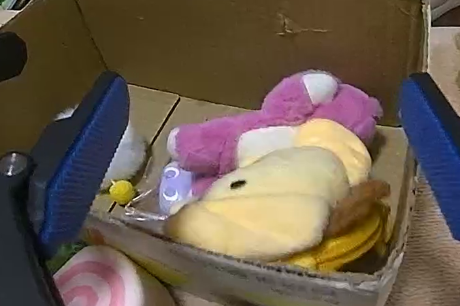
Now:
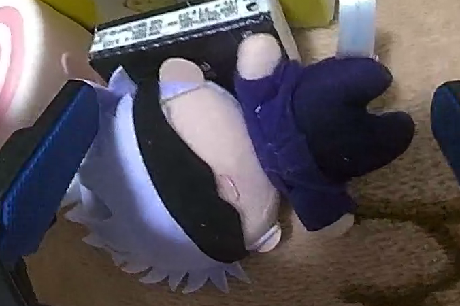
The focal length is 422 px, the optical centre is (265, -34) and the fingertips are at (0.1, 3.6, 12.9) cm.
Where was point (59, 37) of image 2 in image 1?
[150, 302]
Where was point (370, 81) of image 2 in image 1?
out of view
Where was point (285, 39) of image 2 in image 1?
out of view
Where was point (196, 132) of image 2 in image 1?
out of view
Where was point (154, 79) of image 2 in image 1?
out of view
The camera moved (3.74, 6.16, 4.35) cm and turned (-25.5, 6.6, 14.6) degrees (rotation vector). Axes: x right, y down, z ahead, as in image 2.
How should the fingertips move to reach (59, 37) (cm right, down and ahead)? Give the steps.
In image 1: (150, 302)
Lens distortion: too large to triangulate
Estimated depth ≈ 14.1 cm
Right of the camera ≈ -7.6 cm
Down from the camera ≈ 2.6 cm
From the fingertips = (right, down, depth) - fingertips = (-7.6, 2.6, 14.1) - (0.1, 3.6, 12.9) = (-7.7, -1.0, 1.2) cm
Between the fingers? no
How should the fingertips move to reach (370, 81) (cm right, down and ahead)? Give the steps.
In image 1: out of view, so can't triangulate
Estimated depth ≈ 12.0 cm
Right of the camera ≈ 3.2 cm
Down from the camera ≈ 3.4 cm
From the fingertips = (right, down, depth) - fingertips = (3.2, 3.4, 12.0) - (0.1, 3.6, 12.9) = (3.1, -0.2, -0.9) cm
Between the fingers? maybe
